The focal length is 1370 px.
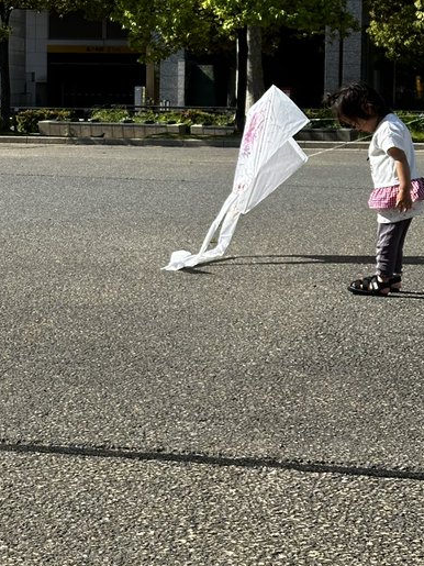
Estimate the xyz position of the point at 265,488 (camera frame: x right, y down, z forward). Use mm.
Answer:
(158, 616, 4235)

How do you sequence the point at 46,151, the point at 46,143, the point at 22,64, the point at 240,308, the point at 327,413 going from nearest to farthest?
the point at 327,413 < the point at 240,308 < the point at 46,151 < the point at 46,143 < the point at 22,64

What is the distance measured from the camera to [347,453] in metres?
4.67

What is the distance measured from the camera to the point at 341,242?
1079cm

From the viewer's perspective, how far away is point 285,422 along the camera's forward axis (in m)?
5.05

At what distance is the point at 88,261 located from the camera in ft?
30.1

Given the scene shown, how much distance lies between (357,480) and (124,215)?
26.5 feet

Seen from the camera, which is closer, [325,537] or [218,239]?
[325,537]

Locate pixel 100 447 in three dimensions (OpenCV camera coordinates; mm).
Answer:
(-373, 548, 4624)

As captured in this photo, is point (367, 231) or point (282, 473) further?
point (367, 231)

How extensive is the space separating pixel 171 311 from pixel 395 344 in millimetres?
1309

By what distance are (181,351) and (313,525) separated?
2483mm

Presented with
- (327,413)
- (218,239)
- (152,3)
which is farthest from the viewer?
(152,3)

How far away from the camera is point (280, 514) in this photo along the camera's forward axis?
13.1 feet

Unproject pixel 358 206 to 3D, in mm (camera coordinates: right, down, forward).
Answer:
(1486, -786, 14058)

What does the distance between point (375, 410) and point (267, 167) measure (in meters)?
3.28

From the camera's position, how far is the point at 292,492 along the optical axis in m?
4.20

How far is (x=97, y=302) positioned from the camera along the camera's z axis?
7573 millimetres

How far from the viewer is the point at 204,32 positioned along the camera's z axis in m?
35.3

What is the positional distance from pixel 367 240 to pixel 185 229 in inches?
58.8

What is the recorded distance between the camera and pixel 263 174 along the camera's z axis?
8.34 metres

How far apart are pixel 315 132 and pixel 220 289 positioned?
84.0 ft

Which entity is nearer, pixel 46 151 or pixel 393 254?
pixel 393 254
